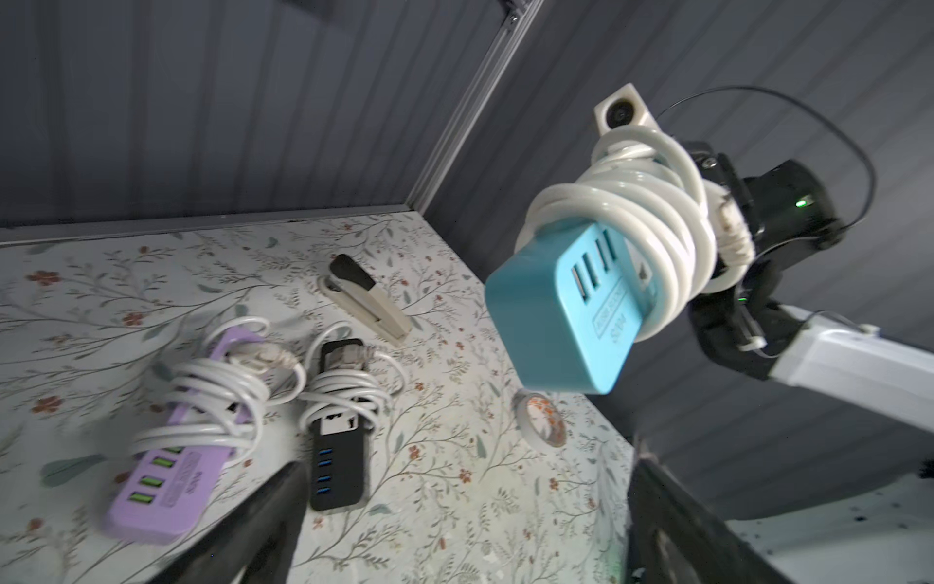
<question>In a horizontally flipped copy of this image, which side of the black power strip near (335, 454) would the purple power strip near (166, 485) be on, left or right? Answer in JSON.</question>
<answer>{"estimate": "right"}</answer>
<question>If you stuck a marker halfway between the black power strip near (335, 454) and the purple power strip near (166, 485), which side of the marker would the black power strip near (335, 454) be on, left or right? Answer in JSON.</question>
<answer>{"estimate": "right"}</answer>
